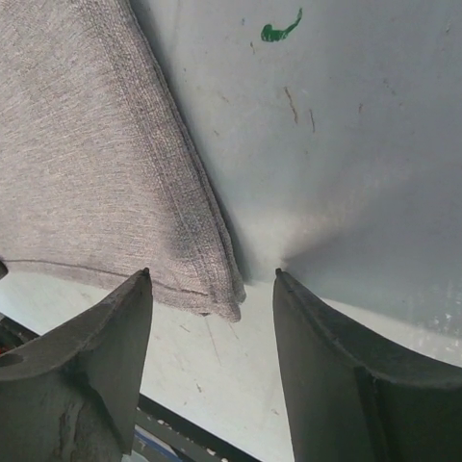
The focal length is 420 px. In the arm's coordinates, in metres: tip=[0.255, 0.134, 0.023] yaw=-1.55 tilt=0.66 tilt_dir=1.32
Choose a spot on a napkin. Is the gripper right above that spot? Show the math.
Napkin: pixel (27, 144)
Spot straight below the gripper: (224, 265)
Error right in the image ≈ -0.113 m
Error up in the image ≈ 0.012 m
Image right, in the arm's axes = (cos(yaw), sin(yaw)) = (cos(-1.55), sin(-1.55)) = (0.021, -1.000)
Image up, in the arm's axes = (-sin(yaw), cos(yaw)) = (1.000, 0.021)
Move = error right × image right + error up × image up = -0.113 × (0.021, -1.000) + 0.012 × (1.000, 0.021) = (0.010, 0.113) m
Goal = tip + move = (0.255, 0.134) + (0.010, 0.113) = (0.265, 0.247) m
Distance to move = √(0.010² + 0.113²) = 0.113 m
Lined up (within 0.02 m)? 0.113 ≥ 0.02, so no
